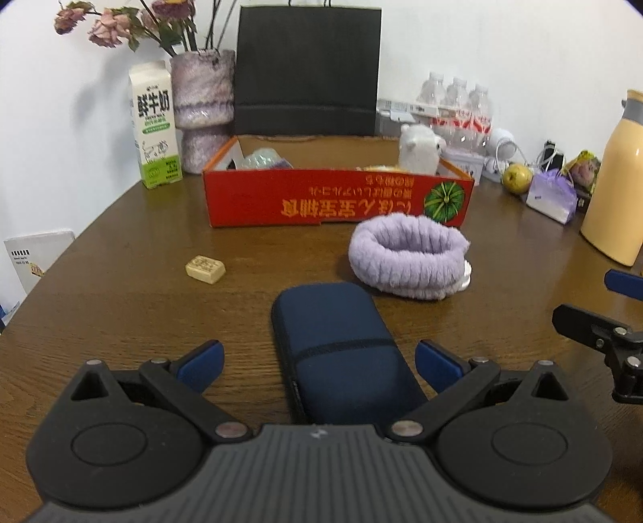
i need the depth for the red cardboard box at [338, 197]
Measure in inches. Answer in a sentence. Along the camera's viewing axis, the red cardboard box at [338, 197] is 12.9 inches out.
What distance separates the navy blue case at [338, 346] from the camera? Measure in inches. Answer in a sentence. From the lens, the navy blue case at [338, 346] is about 6.5 inches away.
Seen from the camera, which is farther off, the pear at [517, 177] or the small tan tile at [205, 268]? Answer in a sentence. When the pear at [517, 177] and the small tan tile at [205, 268] are compared by camera distance, the farther is the pear.
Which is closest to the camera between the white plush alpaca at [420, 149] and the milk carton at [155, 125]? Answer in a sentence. Looking at the white plush alpaca at [420, 149] and the milk carton at [155, 125], what sits nearer the lens is the white plush alpaca.
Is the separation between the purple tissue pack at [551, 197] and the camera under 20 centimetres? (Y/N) N.
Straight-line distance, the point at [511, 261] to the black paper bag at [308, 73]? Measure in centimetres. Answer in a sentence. The black paper bag at [308, 73] lies at a distance from the point at [511, 261] of about 43.2 centimetres.
